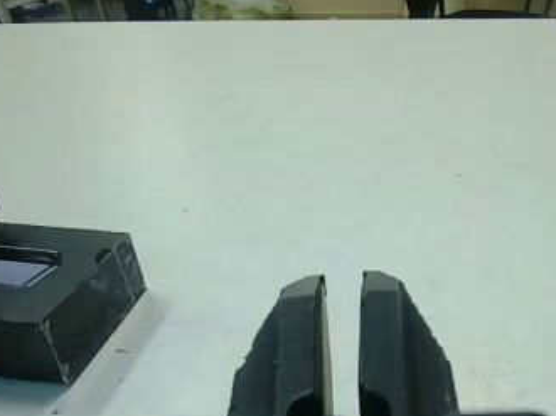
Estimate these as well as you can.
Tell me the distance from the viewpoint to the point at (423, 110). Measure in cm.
35.8 cm
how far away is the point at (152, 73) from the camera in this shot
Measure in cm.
50.7 cm
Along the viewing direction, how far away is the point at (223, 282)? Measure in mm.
206 mm
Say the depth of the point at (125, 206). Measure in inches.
10.9 in
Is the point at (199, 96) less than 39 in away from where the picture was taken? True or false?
True
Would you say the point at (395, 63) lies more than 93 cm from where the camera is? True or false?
False
